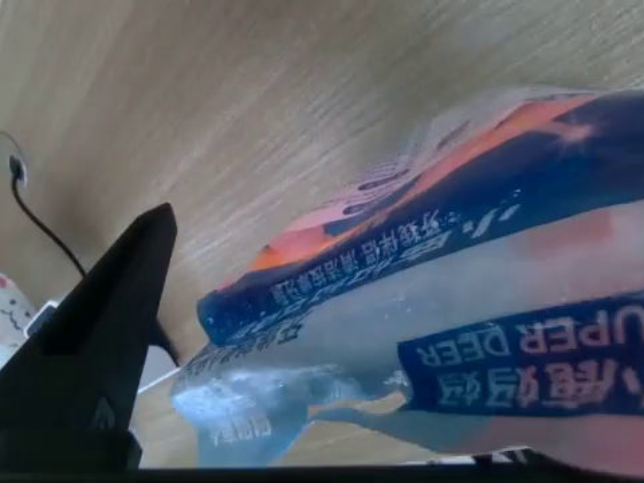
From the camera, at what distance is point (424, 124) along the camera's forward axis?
0.178 metres

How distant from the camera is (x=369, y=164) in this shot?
0.637 ft

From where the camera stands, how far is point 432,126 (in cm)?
17.7

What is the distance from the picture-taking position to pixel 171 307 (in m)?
0.291
